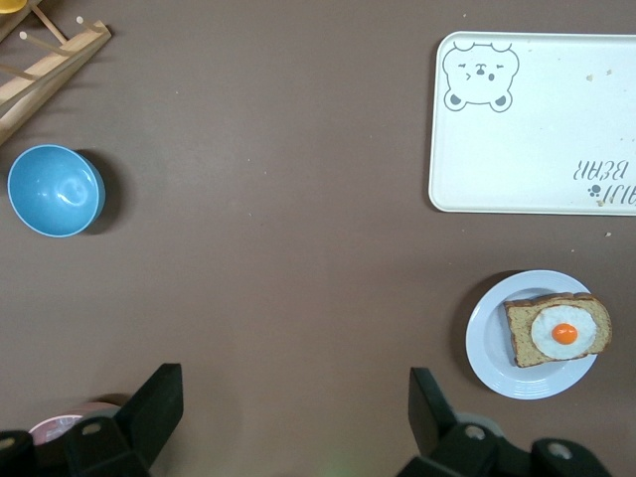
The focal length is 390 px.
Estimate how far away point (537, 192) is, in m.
0.609
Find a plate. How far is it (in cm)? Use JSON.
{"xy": [489, 345], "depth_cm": 63.1}
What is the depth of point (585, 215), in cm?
61.6
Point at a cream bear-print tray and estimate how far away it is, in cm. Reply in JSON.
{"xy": [535, 108], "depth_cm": 58.9}
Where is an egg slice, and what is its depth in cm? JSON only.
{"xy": [563, 328], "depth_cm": 58.6}
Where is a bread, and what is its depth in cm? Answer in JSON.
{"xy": [522, 312], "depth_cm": 59.4}
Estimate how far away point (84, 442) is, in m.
0.099
